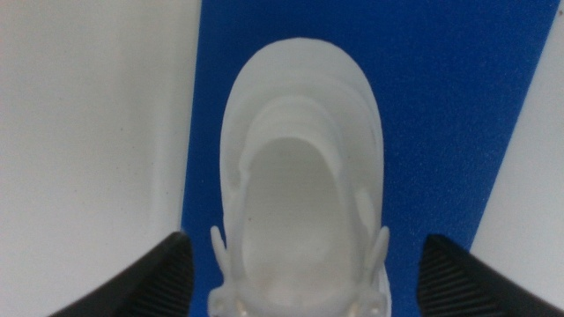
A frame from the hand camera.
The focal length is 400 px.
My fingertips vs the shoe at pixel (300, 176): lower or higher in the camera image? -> lower
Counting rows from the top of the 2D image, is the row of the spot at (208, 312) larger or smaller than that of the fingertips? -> larger
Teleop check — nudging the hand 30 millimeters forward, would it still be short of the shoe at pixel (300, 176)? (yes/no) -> no
